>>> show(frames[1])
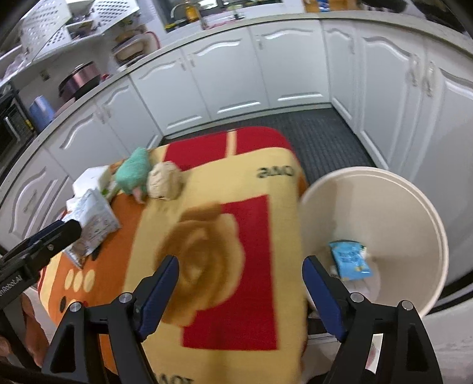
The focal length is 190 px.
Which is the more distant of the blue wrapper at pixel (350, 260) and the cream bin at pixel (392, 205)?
Of the blue wrapper at pixel (350, 260) and the cream bin at pixel (392, 205), the one with the larger depth is the blue wrapper.

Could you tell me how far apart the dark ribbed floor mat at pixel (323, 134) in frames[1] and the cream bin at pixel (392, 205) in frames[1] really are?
distance from the dark ribbed floor mat at pixel (323, 134) in frames[1] to the cream bin at pixel (392, 205) in frames[1] is roughly 93.5 centimetres

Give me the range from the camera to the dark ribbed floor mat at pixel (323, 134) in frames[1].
The dark ribbed floor mat at pixel (323, 134) in frames[1] appears at a camera distance of 108.3 centimetres.

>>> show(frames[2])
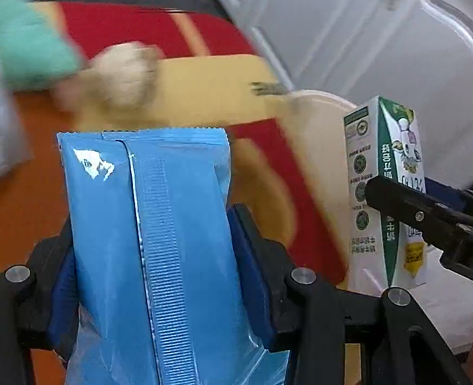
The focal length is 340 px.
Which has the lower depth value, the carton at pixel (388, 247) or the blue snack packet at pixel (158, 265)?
Between the carton at pixel (388, 247) and the blue snack packet at pixel (158, 265), the one more in the foreground is the blue snack packet.

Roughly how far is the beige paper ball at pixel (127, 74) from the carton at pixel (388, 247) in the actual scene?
Between the beige paper ball at pixel (127, 74) and the carton at pixel (388, 247), the distance is 20.5 centimetres.

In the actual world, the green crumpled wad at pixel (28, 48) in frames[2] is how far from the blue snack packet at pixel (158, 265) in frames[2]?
A straight line from the green crumpled wad at pixel (28, 48) in frames[2] to the blue snack packet at pixel (158, 265) in frames[2] would be 19.0 centimetres long.

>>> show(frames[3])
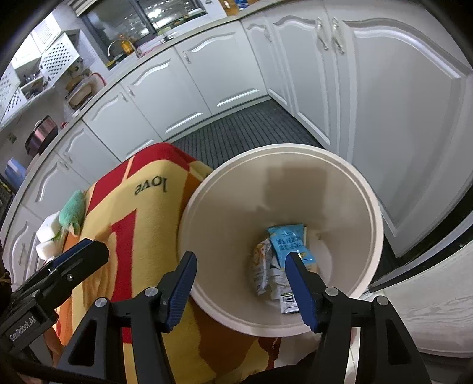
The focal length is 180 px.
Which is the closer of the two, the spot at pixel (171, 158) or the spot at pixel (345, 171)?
Of the spot at pixel (171, 158) and the spot at pixel (345, 171), the lower depth value goes to the spot at pixel (345, 171).

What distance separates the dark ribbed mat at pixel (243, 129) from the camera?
The depth at the dark ribbed mat at pixel (243, 129) is 113.6 centimetres.

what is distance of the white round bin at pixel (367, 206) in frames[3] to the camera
From where the picture was taken, the white round bin at pixel (367, 206) in frames[3] is about 18.3 centimetres away.

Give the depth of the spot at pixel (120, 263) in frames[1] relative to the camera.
The camera sees the spot at pixel (120, 263) in frames[1] at a depth of 21.0 centimetres.

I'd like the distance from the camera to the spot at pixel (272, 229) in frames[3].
The depth of the spot at pixel (272, 229) in frames[3] is 42.6 centimetres.

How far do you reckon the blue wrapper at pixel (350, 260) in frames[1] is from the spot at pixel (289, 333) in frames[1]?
The real-world distance between the blue wrapper at pixel (350, 260) in frames[1] and the spot at pixel (289, 333) in frames[1] is approximately 32.9 centimetres.

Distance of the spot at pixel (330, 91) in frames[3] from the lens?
The spot at pixel (330, 91) in frames[3] is at a depth of 45.8 centimetres.

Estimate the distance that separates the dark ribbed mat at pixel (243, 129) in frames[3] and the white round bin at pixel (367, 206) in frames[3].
The real-world distance between the dark ribbed mat at pixel (243, 129) in frames[3] and the white round bin at pixel (367, 206) in frames[3] is approximately 109.6 centimetres.

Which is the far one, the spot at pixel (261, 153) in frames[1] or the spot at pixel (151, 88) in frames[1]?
From the camera's viewpoint, the farther of the spot at pixel (261, 153) in frames[1] and the spot at pixel (151, 88) in frames[1] is the spot at pixel (151, 88) in frames[1].

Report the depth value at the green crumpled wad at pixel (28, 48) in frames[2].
From where the picture was taken, the green crumpled wad at pixel (28, 48) in frames[2] is about 18.2 centimetres away.

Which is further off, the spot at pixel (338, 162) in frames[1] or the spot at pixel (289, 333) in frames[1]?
Depth comparison of the spot at pixel (338, 162) in frames[1] and the spot at pixel (289, 333) in frames[1]: the farther is the spot at pixel (338, 162) in frames[1].

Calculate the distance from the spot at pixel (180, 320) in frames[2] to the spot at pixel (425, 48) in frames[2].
Straight-line distance, the spot at pixel (180, 320) in frames[2] to the spot at pixel (425, 48) in frames[2]: 74.0 centimetres.

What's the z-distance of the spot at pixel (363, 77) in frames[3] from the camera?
The spot at pixel (363, 77) in frames[3] is at a depth of 27.1 centimetres.

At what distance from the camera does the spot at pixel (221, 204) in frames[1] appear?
From where the picture was taken, the spot at pixel (221, 204) in frames[1] is about 22.5 centimetres away.

